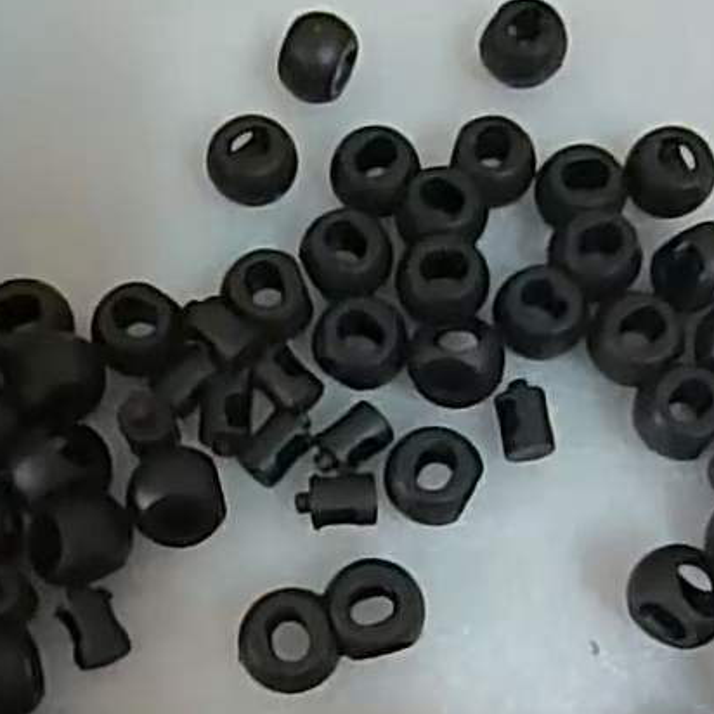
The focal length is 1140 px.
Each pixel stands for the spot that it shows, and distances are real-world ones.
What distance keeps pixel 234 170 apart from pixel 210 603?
0.087 metres

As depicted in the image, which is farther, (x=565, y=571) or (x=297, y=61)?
(x=297, y=61)

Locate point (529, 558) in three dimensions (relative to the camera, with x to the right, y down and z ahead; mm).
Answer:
(32, 38, 208)

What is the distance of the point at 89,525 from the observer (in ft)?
0.650

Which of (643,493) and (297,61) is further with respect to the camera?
(297,61)

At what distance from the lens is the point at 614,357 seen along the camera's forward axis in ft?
0.706

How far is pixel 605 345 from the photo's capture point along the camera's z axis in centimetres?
21.6

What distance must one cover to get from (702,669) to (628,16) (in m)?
0.141

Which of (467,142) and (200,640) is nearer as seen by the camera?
(200,640)

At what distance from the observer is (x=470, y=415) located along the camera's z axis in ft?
0.709

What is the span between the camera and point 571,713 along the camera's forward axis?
0.196m

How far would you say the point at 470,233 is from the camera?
225 millimetres

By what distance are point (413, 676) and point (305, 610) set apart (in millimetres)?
24

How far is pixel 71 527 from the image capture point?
0.196 m

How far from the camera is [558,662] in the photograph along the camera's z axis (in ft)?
0.656

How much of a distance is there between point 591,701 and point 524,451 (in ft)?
0.153

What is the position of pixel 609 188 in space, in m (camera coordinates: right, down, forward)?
(0.050, -0.033, 0.226)

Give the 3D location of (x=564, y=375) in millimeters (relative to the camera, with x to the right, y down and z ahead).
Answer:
(41, 4, 222)

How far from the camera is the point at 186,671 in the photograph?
20.1cm

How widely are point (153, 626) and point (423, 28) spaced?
0.463ft
